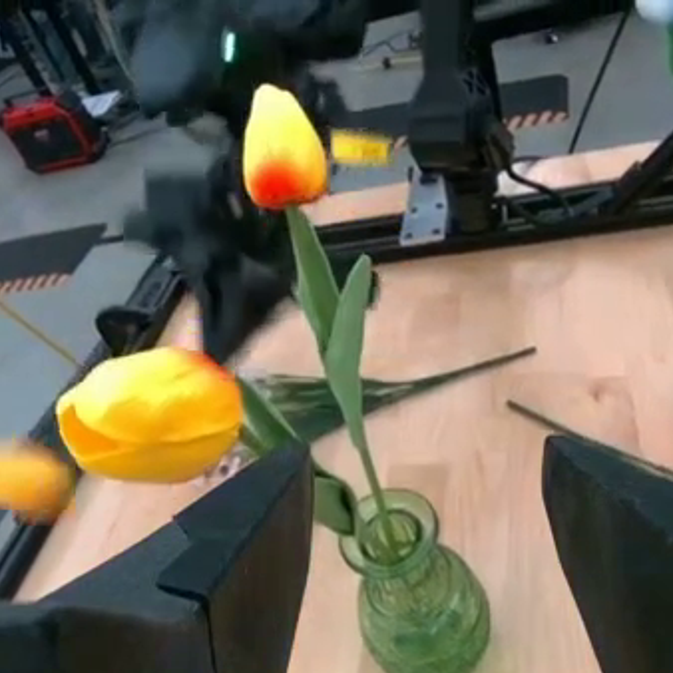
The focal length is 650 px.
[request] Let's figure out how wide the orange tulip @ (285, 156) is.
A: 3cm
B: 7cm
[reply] A
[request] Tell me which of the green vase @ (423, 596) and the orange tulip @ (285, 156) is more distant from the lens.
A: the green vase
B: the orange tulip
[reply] A
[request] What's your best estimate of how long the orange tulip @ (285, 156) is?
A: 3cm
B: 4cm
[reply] B
